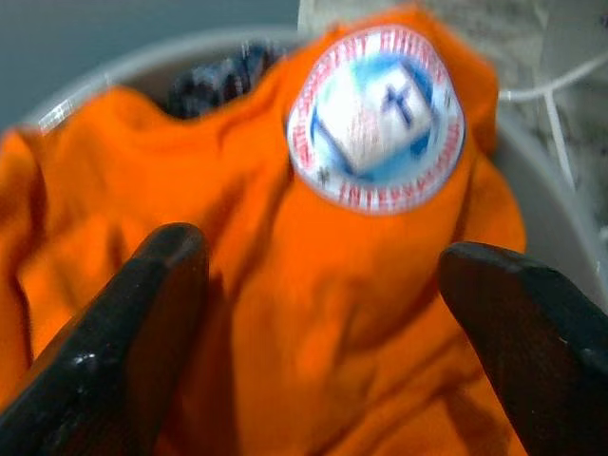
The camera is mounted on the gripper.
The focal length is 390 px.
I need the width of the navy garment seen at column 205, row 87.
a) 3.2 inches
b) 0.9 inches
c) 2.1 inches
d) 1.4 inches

b) 0.9 inches

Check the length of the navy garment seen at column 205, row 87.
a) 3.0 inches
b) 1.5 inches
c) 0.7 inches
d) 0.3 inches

a) 3.0 inches

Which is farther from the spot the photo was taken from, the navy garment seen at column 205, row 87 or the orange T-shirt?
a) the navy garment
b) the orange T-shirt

a) the navy garment

